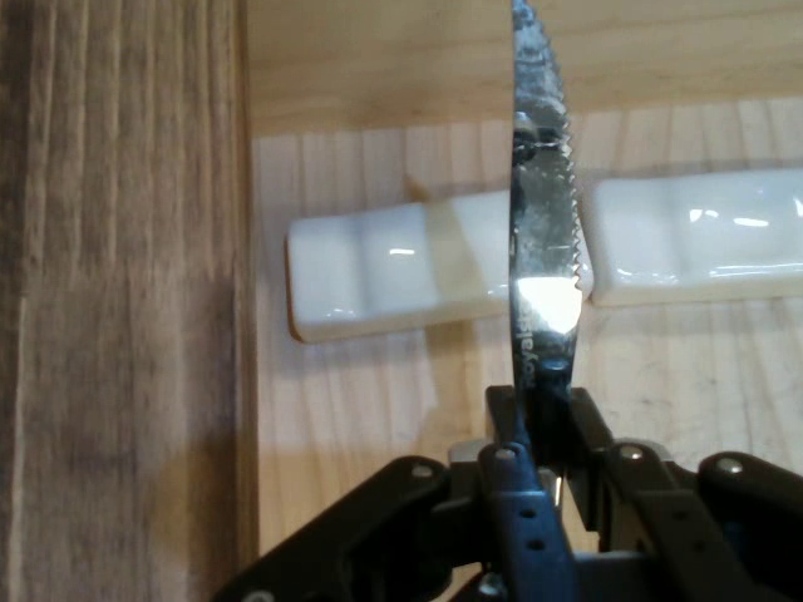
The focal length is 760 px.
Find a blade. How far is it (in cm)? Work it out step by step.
Pixel: (545, 295)
Edge pixels: (510, 232), (576, 232)
Span in pixels = 576 - 510 = 66 px
Actual span ≈ 1.4 cm
Distance from the camera = focal length · actual span / span in pixels = 760 · 1.4 / 66 = 16.1 cm
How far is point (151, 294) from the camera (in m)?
0.17
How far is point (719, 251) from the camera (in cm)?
26.0
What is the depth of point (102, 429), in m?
0.16
